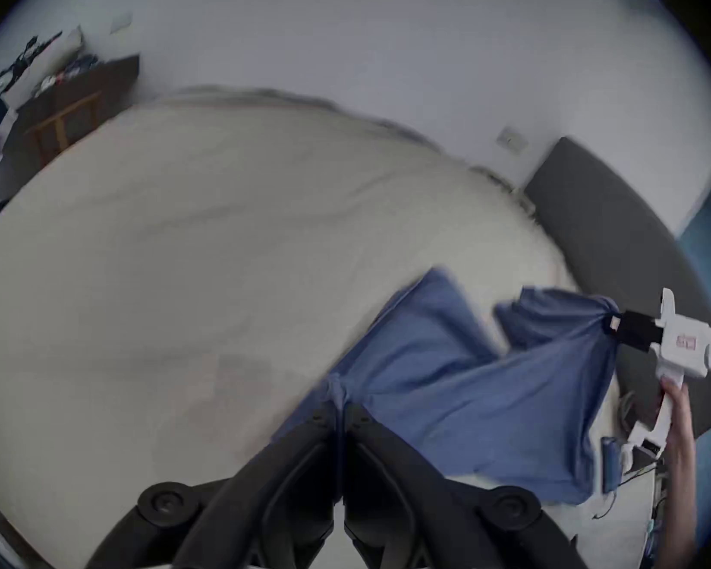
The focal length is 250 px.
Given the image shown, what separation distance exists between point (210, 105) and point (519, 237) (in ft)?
3.94

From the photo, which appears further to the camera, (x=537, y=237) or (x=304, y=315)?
(x=537, y=237)

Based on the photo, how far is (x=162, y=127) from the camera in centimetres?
47.0

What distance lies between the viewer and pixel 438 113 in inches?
38.04

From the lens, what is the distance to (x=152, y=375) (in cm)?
17.5

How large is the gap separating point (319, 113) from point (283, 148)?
452 millimetres

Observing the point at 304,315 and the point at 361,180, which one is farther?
the point at 361,180

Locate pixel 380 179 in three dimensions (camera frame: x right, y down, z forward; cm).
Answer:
(6.3, -26.0, 57.5)

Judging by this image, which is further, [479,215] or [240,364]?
[479,215]

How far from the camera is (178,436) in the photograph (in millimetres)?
154

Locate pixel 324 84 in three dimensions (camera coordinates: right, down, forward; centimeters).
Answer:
(-12.3, -91.2, 87.3)

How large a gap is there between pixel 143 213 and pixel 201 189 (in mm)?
111

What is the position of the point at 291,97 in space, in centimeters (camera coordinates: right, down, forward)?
(-28.1, -87.7, 90.8)

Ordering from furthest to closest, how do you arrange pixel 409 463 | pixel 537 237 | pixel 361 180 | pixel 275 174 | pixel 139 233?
1. pixel 537 237
2. pixel 361 180
3. pixel 275 174
4. pixel 139 233
5. pixel 409 463

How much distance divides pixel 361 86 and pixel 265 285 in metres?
1.09

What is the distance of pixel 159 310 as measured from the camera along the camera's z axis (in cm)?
21.6

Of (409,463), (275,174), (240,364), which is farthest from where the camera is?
(275,174)

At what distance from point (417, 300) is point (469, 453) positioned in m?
0.21

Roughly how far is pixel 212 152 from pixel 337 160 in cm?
30.0

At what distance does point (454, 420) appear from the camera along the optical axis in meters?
0.24

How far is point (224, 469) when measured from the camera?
0.15m

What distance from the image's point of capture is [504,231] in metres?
0.70

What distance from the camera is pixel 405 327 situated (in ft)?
0.97
